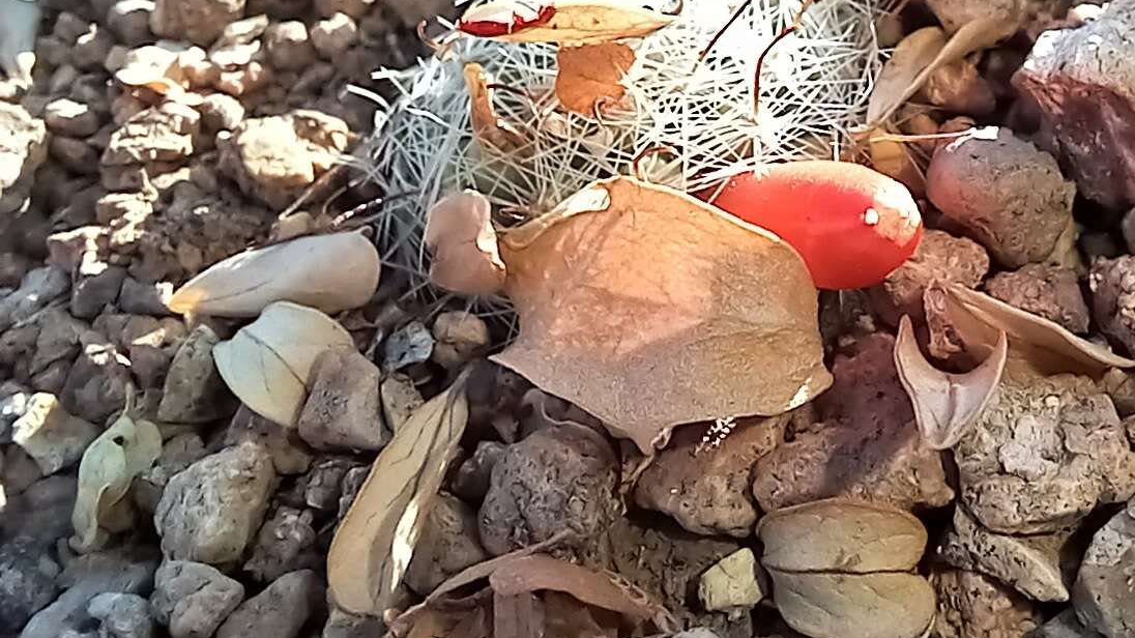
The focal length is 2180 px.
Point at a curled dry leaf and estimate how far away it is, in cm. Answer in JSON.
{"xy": [659, 311], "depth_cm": 17.6}
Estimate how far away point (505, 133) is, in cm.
19.3
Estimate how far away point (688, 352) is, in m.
0.174
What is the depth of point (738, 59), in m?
0.198
